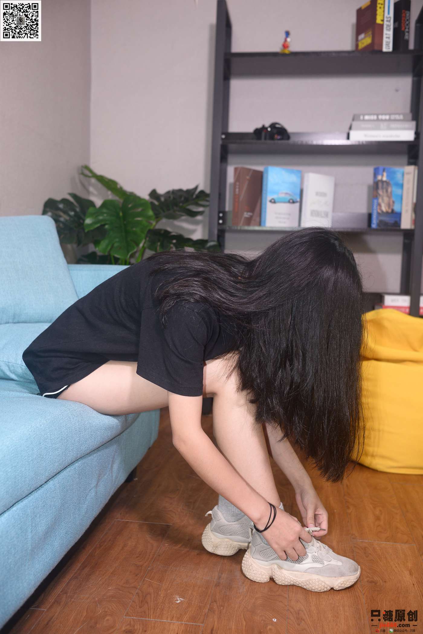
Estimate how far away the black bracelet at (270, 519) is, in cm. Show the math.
Edge pixels: (275, 506), (256, 531)
True size parallel to the image plane: about 6.9 cm
Apparent size = sqrt((275 - 256)^2 + (531 - 506)^2) = 31 px
Focal length: about 620 px
Depth = focal length * true size / apparent size = 620 * 6.9 / 31 = 138.0 cm
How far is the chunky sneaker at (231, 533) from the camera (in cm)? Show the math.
Edge pixels: (202, 534), (252, 534)
True size parallel to the image plane: about 12.7 cm
Apparent size = 252 - 202 = 50 px
Depth = focal length * true size / apparent size = 620 * 12.7 / 50 = 157.5 cm
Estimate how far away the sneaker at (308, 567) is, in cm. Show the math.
Edge pixels: (245, 553), (360, 573)
True size parallel to the image plane: about 27.2 cm
Apparent size = sqrt((360 - 245)^2 + (573 - 553)^2) = 117 px
Depth = focal length * true size / apparent size = 620 * 27.2 / 117 = 144.1 cm
